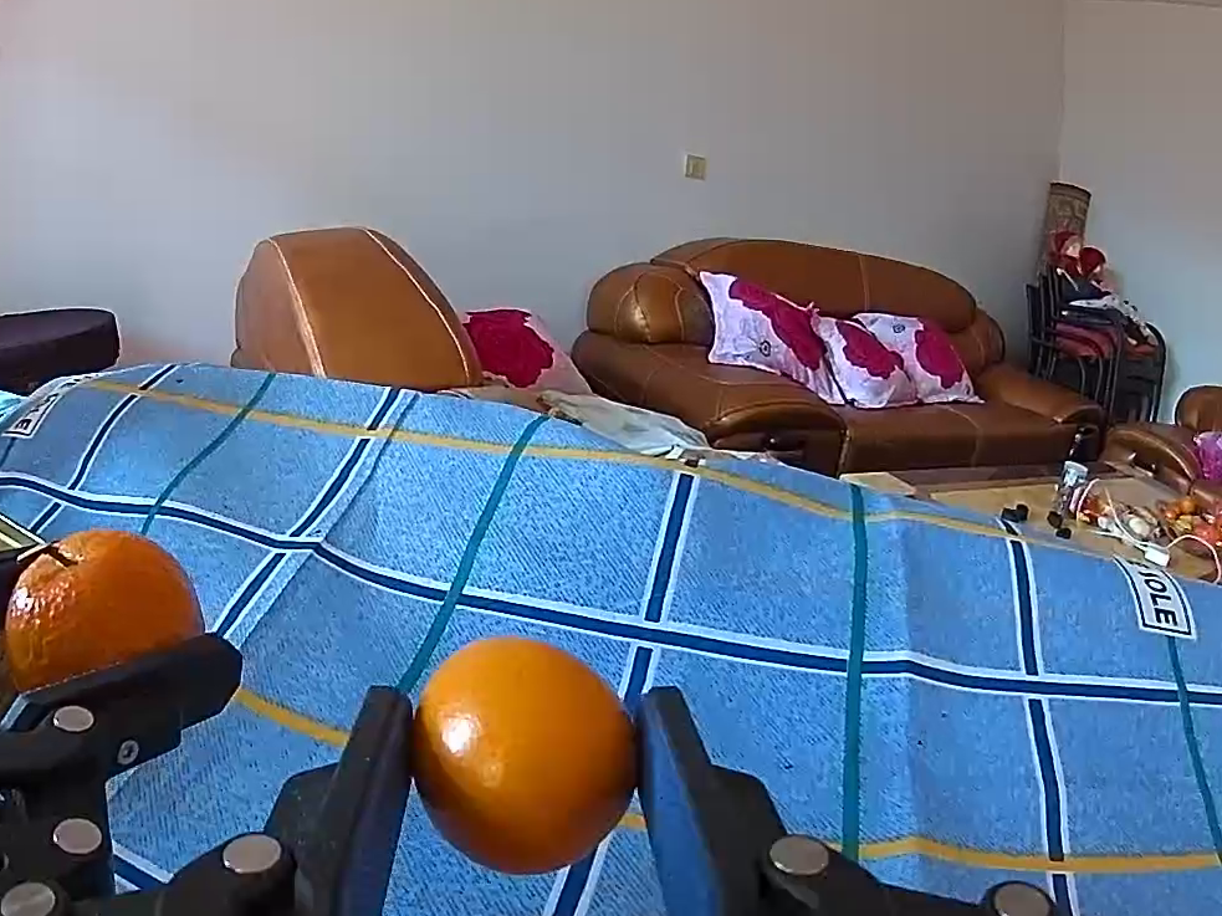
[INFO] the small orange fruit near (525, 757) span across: 3.5 centimetres
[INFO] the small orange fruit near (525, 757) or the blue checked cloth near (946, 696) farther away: The blue checked cloth
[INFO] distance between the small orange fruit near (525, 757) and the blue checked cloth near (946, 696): 21.0 centimetres
